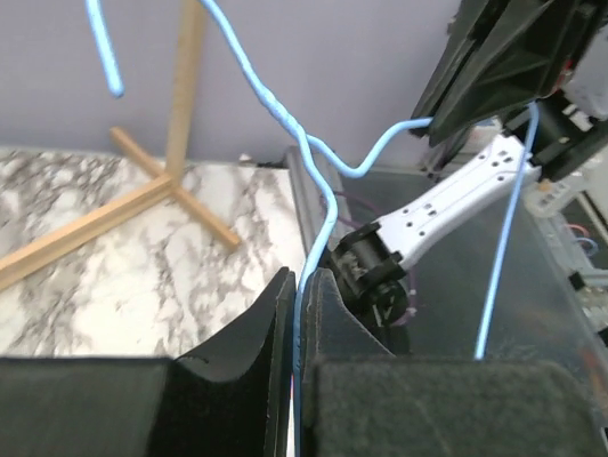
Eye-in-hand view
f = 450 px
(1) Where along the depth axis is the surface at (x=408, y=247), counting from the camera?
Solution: Approximately 52.2 centimeters.
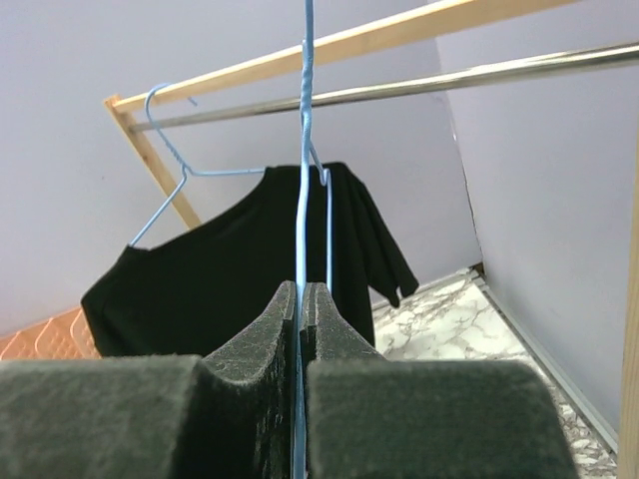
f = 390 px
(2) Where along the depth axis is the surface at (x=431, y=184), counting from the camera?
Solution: Approximately 79.4 centimeters.
